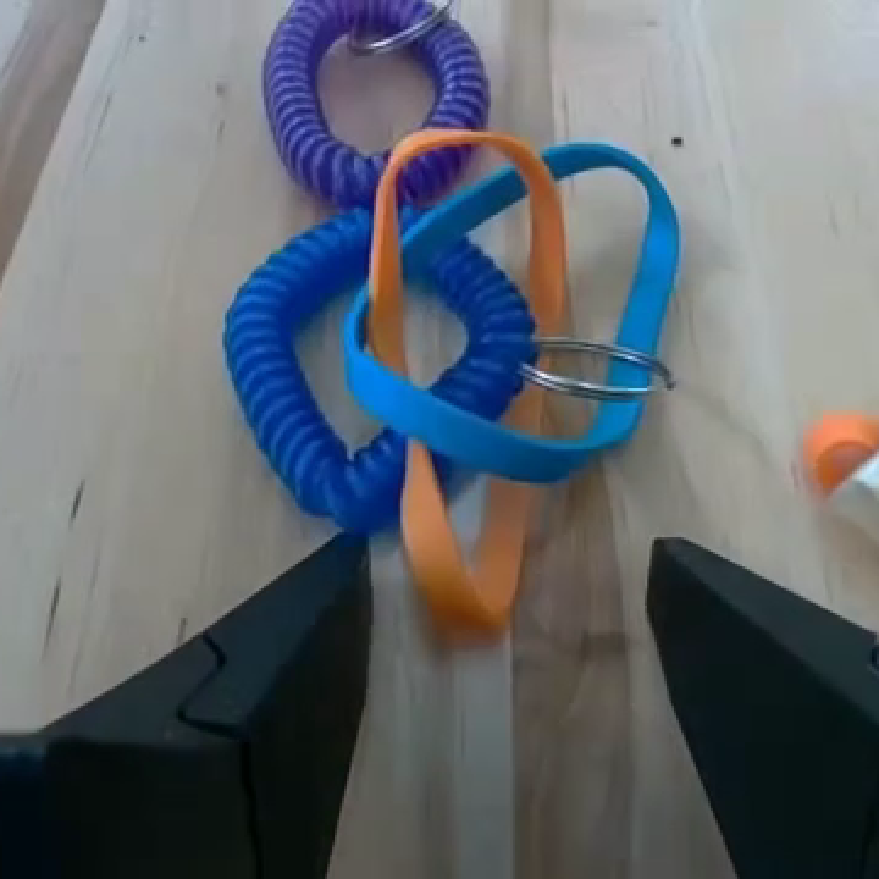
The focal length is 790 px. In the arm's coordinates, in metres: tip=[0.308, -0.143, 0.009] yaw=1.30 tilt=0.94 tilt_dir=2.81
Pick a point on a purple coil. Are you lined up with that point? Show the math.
Purple coil: pixel (338, 172)
Spot straight below the gripper: (510, 583)
Offset right in the picture ≈ -0.028 m
Offset up in the picture ≈ 0.072 m
Picture right, in the arm's axes = (cos(yaw), sin(yaw)) = (cos(1.30), sin(1.30)) = (0.267, 0.964)
Picture up, in the arm's axes = (-sin(yaw), cos(yaw)) = (-0.964, 0.267)
Move = offset right × picture right + offset up × picture up = -0.028 × (0.267, 0.964) + 0.072 × (-0.964, 0.267) = (-0.077, -0.008) m
Goal = tip + move = (0.308, -0.143) + (-0.077, -0.008) = (0.231, -0.151) m
Length of the move = √((-0.077)² + (-0.008)²) = 0.077 m
Lined up (within 0.02 m)? 0.077 ≥ 0.02, so no
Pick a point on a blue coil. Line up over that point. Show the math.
Blue coil: pixel (343, 484)
Spot straight below the gripper: (510, 583)
Offset right in the picture ≈ -0.024 m
Offset up in the picture ≈ 0.011 m
Picture right, in the arm's axes = (cos(yaw), sin(yaw)) = (cos(1.30), sin(1.30)) = (0.267, 0.964)
Picture up, in the arm's axes = (-sin(yaw), cos(yaw)) = (-0.964, 0.267)
Move = offset right × picture right + offset up × picture up = -0.024 × (0.267, 0.964) + 0.011 × (-0.964, 0.267) = (-0.017, -0.020) m
Goal = tip + move = (0.308, -0.143) + (-0.017, -0.020) = (0.291, -0.163) m
Length of the move = √((-0.017)² + (-0.020)²) = 0.026 m
Lined up already (within 0.02 m)? 0.026 ≥ 0.02, so no
